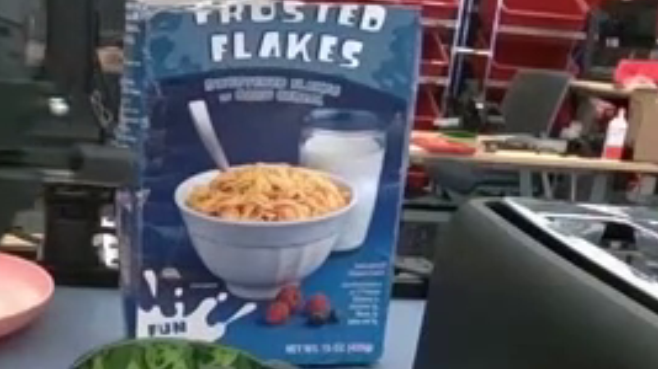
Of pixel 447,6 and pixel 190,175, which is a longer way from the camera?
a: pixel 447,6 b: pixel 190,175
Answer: a
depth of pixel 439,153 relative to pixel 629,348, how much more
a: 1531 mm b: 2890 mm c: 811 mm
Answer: b
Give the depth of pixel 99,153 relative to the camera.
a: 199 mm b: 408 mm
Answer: b
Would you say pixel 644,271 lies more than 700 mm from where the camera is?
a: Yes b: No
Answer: b
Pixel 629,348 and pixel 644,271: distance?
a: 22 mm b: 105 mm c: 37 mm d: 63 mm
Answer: d
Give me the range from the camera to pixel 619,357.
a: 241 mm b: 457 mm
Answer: a
